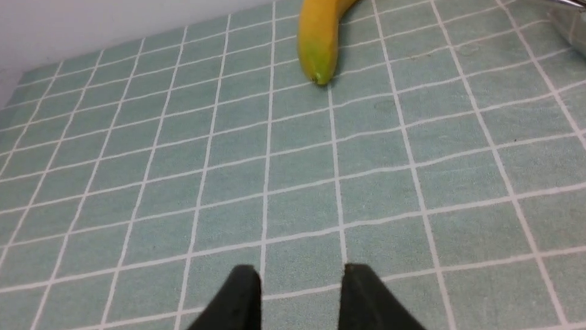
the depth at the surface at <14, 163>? 0.461 m
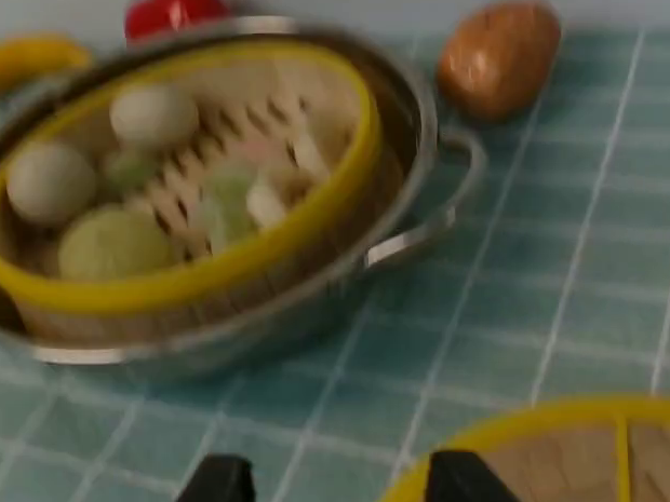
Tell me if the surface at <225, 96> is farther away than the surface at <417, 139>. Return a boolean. true
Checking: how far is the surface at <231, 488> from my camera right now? 0.103 m
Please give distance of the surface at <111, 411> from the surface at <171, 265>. 0.082 m
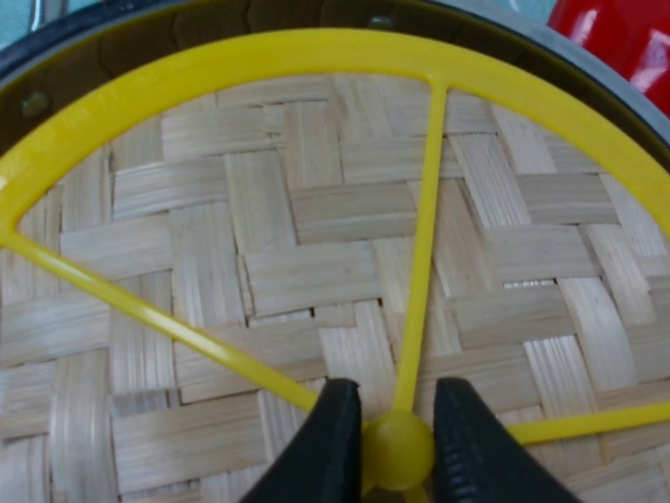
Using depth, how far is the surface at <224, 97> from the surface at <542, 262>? 0.085 m
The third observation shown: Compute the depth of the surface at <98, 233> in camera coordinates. 0.139 m
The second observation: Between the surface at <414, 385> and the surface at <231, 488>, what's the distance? 0.344 m
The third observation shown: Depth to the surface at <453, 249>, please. 0.143 m
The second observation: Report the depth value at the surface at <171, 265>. 0.481 m
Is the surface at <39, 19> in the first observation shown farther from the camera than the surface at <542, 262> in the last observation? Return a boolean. true
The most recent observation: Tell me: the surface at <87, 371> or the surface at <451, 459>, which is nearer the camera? the surface at <451, 459>
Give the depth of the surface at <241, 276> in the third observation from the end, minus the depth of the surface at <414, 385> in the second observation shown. -0.334 m
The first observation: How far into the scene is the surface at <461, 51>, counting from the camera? 0.399 m
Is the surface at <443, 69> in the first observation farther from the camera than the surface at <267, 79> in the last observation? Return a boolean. true
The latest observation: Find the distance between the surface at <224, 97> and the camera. 0.155 m
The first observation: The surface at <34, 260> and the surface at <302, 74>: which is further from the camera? the surface at <302, 74>
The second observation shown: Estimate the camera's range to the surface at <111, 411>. 0.491 m
